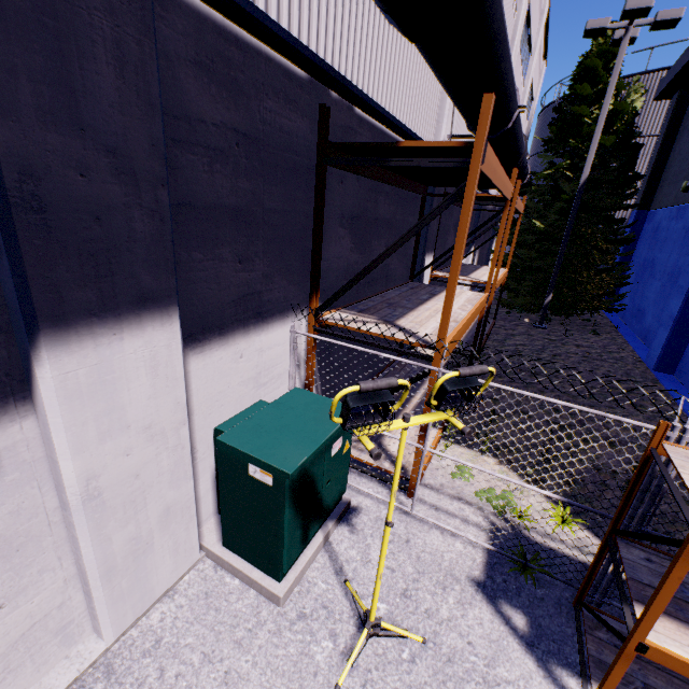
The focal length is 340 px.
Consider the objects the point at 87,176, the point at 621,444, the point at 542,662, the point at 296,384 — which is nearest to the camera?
the point at 87,176

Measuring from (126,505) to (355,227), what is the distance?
182 inches

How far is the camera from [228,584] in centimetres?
355

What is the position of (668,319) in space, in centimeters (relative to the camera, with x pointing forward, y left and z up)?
(1027, -964, 75)

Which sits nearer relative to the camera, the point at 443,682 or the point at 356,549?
the point at 443,682

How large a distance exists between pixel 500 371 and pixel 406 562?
674 cm

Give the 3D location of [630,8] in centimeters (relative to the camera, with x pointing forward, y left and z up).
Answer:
(983, -815, 960)

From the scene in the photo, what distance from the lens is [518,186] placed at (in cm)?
842

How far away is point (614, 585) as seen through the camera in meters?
3.56

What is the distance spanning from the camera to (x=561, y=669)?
10.2 feet

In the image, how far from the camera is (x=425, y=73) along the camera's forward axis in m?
6.55

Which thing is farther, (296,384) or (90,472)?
(296,384)

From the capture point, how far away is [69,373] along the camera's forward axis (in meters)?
2.17

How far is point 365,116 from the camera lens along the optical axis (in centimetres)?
499

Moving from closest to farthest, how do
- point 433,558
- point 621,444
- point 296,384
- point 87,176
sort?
point 87,176 → point 433,558 → point 296,384 → point 621,444

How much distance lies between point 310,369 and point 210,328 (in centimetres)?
196

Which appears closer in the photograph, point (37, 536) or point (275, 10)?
point (37, 536)

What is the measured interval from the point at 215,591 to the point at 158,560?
0.70 m

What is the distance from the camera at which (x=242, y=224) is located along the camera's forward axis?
3418 millimetres

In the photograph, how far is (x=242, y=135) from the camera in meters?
3.16

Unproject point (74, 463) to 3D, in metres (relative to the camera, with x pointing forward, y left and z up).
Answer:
(2.33, 1.82, -0.80)

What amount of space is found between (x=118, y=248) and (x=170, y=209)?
0.50 m

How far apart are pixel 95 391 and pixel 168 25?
257cm
